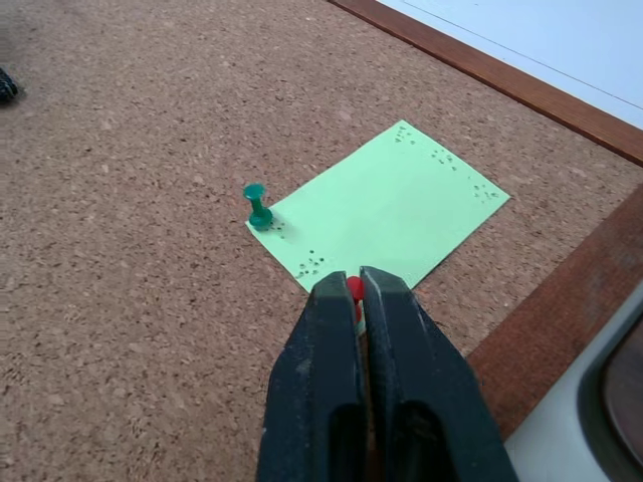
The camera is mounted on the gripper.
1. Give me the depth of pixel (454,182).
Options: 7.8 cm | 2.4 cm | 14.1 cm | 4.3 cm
14.1 cm
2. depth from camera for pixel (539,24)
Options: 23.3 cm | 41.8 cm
23.3 cm
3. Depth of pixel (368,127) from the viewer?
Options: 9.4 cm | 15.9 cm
15.9 cm
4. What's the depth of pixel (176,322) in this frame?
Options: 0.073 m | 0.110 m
0.110 m
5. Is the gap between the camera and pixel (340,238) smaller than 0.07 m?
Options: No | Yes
No
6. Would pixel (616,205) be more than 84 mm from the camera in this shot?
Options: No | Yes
Yes
